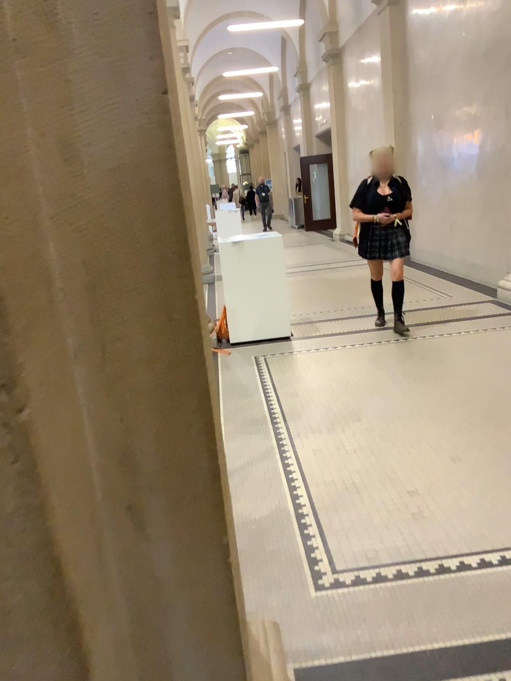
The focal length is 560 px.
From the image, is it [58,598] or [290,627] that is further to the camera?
[290,627]

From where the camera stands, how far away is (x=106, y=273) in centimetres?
79

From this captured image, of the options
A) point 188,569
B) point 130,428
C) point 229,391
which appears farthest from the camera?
point 229,391

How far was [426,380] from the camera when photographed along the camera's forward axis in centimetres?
401

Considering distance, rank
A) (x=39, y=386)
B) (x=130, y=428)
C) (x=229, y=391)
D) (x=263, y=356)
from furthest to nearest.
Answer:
(x=263, y=356) > (x=229, y=391) > (x=130, y=428) > (x=39, y=386)

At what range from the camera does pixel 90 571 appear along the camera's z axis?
763mm

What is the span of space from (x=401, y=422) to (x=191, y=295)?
9.23 feet

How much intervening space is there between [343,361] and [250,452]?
164 cm

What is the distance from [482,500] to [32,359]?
2.35 m

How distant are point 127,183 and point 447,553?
2.00m

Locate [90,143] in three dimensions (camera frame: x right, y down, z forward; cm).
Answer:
(-22, -26, 75)

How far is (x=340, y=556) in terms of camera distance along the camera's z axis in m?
2.25

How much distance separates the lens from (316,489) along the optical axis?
2.74 meters

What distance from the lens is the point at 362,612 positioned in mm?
1952

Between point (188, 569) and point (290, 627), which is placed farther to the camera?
point (290, 627)

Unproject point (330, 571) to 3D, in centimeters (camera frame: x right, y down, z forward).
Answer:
(28, 90, 216)

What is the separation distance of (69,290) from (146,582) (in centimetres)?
49

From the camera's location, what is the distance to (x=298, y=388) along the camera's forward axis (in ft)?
13.5

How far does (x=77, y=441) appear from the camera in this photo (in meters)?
0.79

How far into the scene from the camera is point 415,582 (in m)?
2.07

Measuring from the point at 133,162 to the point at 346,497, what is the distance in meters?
2.21

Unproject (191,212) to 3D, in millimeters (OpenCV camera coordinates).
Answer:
(-91, -176, 790)

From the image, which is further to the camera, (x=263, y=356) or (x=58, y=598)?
(x=263, y=356)
